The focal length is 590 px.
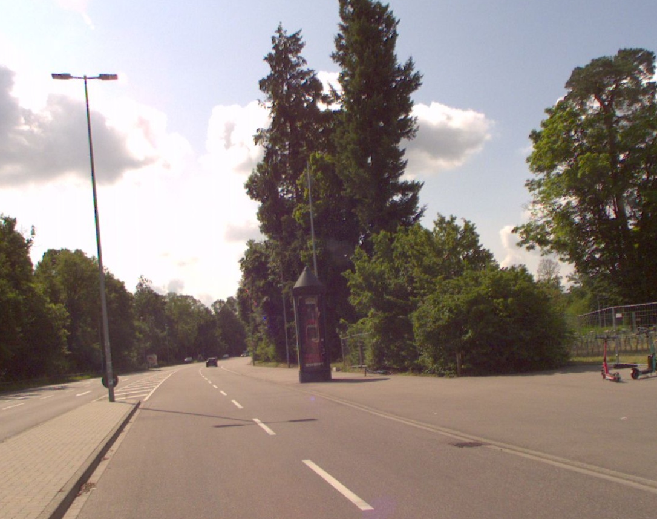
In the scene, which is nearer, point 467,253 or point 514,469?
point 514,469

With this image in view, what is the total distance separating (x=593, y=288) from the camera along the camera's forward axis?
4725 centimetres

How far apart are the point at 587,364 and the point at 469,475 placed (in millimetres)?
17673

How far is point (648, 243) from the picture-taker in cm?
4327

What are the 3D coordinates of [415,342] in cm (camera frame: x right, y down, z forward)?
(386, 380, 2682)

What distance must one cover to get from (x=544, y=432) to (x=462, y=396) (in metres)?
6.18

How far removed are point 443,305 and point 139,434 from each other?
1467 centimetres

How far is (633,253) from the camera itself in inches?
1726

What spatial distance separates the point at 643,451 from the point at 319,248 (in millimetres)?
36169

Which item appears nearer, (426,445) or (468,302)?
(426,445)

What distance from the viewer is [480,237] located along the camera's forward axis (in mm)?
27428

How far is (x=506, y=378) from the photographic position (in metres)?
19.7

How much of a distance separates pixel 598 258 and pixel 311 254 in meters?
22.9

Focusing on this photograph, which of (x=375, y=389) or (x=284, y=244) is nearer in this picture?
(x=375, y=389)

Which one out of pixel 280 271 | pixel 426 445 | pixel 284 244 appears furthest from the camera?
pixel 280 271

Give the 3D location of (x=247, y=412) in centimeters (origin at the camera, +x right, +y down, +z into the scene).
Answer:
(-223, 411, 1537)

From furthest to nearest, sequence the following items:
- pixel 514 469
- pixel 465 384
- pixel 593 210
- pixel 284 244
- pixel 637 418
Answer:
1. pixel 284 244
2. pixel 593 210
3. pixel 465 384
4. pixel 637 418
5. pixel 514 469

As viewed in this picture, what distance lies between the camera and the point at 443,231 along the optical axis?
27.1 metres

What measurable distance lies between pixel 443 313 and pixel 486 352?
2.38 m

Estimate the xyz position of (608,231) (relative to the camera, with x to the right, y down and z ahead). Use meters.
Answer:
(19.59, -1.62, 44.14)

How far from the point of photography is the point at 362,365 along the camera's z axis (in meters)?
32.9

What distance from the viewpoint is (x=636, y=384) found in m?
14.9

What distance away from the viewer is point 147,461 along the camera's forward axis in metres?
8.49
